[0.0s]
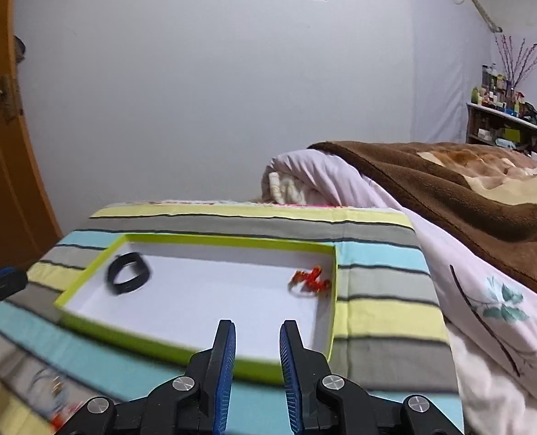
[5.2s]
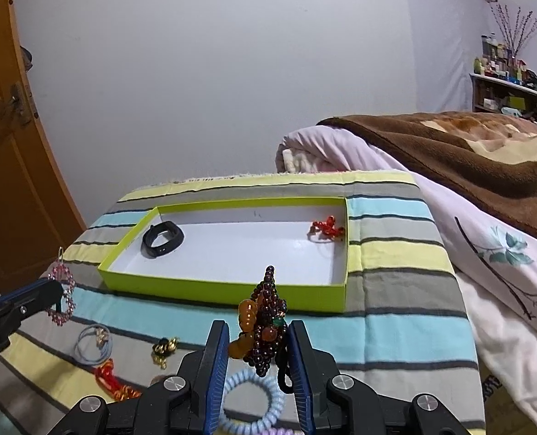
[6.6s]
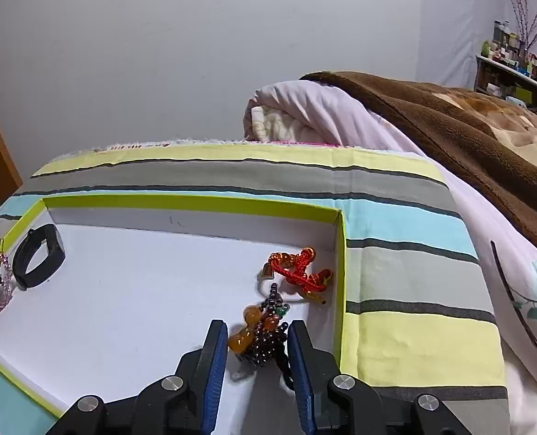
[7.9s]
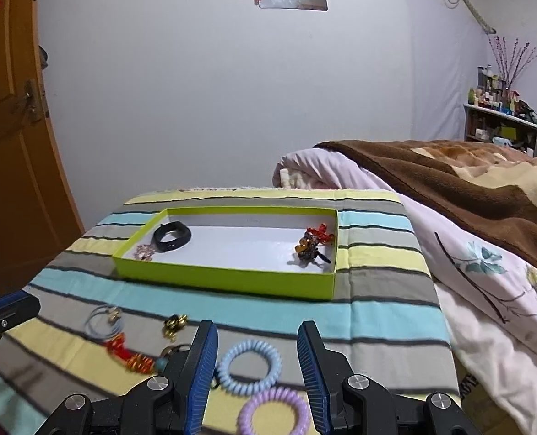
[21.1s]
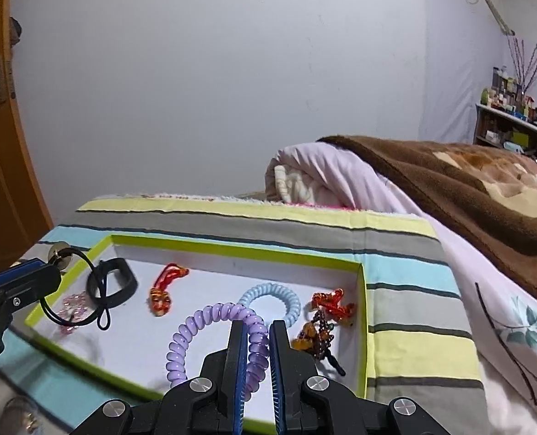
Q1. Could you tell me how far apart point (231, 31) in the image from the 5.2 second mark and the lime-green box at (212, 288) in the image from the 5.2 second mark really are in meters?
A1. about 1.300 metres

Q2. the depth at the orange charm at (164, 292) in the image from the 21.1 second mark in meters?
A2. about 0.240 metres

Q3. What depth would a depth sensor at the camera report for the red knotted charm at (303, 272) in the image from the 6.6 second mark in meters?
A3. about 0.151 metres

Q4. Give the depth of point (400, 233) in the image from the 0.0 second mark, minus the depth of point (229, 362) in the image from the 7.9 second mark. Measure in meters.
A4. 0.150 metres

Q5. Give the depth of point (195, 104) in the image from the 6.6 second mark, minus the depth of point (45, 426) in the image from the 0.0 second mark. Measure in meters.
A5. 1.001 metres

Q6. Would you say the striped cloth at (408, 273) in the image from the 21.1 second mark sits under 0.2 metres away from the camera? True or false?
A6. false

